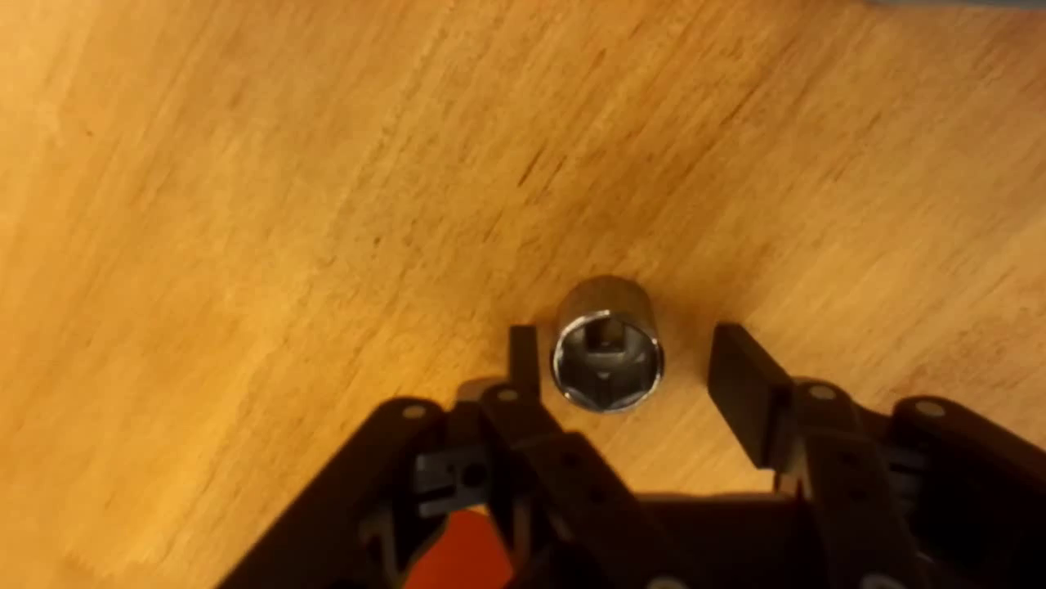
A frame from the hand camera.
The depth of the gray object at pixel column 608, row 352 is 0.16 m.
